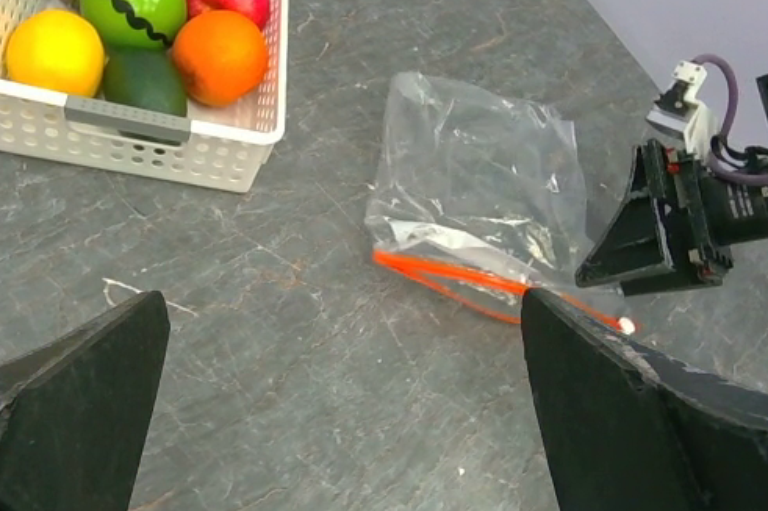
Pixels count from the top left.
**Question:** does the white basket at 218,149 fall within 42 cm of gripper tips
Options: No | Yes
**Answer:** Yes

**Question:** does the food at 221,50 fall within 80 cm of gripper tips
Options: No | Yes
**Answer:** Yes

